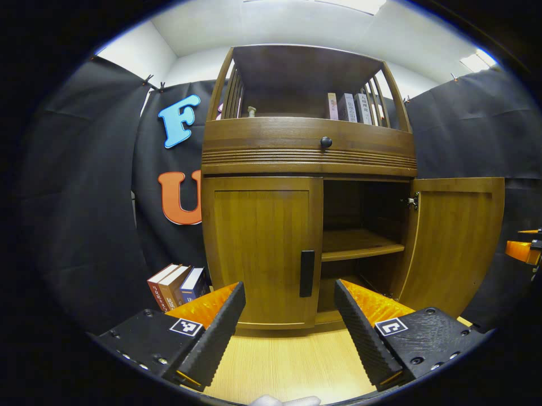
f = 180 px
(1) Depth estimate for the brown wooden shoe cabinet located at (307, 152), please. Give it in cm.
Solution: around 36.8 centimetres
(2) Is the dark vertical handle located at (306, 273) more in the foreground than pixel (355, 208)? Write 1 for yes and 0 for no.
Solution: 1
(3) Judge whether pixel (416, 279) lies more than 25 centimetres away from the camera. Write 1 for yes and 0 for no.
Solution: 1
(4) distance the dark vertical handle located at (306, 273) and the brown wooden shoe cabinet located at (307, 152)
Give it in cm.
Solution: around 30.7 centimetres
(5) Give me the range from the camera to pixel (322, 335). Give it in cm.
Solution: around 44.8 centimetres
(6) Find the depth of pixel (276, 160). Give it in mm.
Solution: around 370 millimetres
